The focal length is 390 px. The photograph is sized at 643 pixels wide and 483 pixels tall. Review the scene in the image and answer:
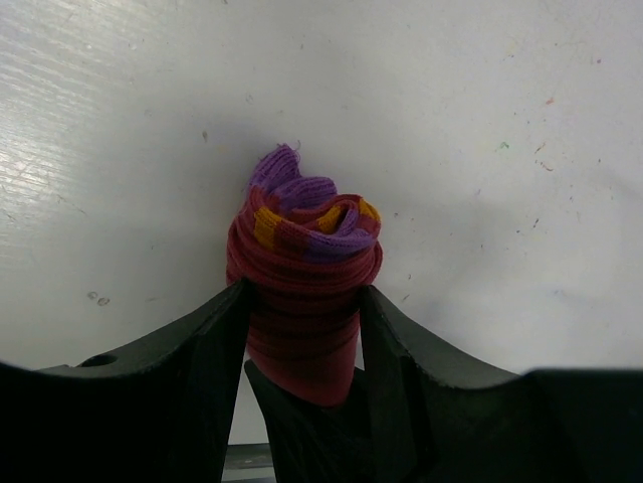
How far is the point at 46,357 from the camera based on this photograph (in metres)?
0.17

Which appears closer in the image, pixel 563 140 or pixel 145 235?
pixel 145 235

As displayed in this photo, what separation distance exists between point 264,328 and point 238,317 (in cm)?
2.5

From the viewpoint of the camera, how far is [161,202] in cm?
16.6

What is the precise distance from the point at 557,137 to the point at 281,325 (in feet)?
0.70

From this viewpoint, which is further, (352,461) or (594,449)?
(352,461)

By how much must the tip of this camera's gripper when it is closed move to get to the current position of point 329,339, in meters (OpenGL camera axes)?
(0.009, -0.019, -0.003)

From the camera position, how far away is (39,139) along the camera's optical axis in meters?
0.14

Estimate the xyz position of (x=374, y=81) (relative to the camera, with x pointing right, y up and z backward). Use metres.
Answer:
(0.025, 0.076, -0.183)

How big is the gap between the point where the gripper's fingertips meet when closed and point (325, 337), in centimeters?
2.0

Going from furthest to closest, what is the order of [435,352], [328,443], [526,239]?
[526,239] → [328,443] → [435,352]

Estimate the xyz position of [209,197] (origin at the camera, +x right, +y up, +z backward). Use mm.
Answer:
(-49, 20, -173)

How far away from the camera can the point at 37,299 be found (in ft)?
0.53

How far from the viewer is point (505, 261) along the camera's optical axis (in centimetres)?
26.8

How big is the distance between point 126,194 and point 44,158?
0.098ft

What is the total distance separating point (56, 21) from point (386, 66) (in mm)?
131

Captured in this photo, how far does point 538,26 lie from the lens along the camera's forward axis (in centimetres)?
20.9

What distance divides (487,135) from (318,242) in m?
0.14

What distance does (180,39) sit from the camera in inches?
5.79

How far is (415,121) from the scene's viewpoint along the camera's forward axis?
0.20 m

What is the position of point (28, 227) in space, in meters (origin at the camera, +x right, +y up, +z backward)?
(-0.112, 0.006, -0.150)

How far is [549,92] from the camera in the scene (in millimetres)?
228

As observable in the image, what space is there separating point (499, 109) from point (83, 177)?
0.688 ft

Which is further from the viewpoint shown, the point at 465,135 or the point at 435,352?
the point at 465,135

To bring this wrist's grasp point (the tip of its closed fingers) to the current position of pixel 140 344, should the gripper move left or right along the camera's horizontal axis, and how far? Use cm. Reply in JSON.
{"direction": "left", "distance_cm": 3.4}

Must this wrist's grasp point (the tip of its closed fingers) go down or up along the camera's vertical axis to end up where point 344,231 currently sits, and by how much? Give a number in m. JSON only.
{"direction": "up", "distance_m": 0.022}

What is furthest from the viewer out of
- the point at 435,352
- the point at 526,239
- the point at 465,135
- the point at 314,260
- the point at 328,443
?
the point at 526,239
